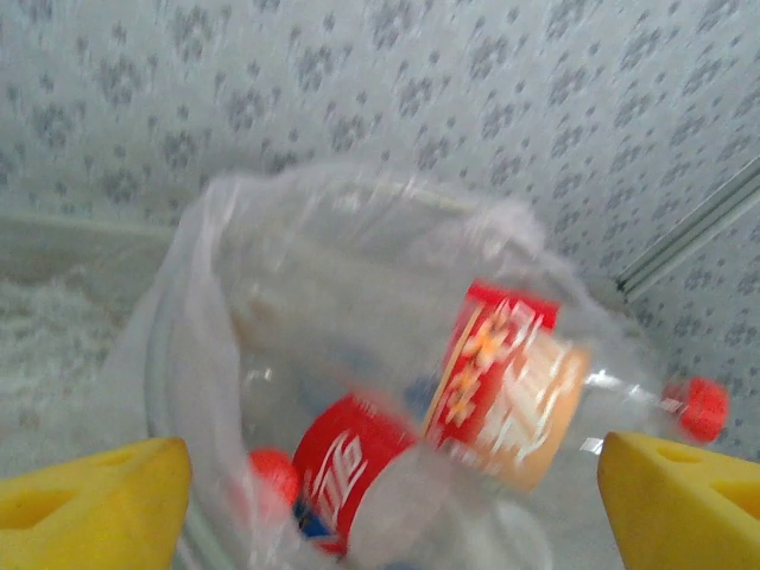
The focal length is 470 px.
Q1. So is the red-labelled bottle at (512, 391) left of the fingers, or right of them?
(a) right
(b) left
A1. (a)

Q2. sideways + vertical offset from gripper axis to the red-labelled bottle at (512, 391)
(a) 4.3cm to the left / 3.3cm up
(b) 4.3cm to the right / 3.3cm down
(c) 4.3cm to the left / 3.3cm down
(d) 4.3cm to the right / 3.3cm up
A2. (b)

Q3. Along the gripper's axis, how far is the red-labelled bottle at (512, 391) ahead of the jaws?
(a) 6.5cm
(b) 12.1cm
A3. (a)

